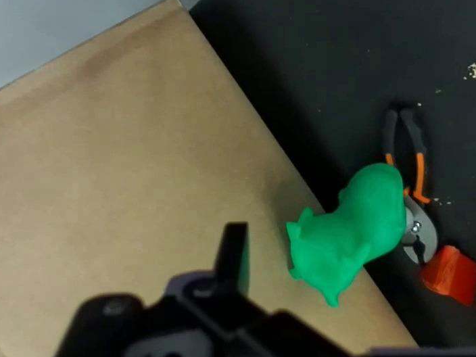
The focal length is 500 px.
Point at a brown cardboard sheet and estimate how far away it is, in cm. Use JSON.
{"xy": [121, 143], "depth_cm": 38.9}
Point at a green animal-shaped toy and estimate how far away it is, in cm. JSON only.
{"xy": [353, 234], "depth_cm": 42.6}
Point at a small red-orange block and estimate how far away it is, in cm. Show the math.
Location: (451, 274)
Endpoints: (441, 295), (468, 257)
Apparent size = √((468 - 441)² + (295 - 257)²) = 47 px
True size ≈ 4.6 cm
Distance from the camera = focal length · true size / apparent size = 500 · 4.6 / 47 = 48.9 cm
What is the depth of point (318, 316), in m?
0.46
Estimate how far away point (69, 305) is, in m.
0.34
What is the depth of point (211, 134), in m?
0.44
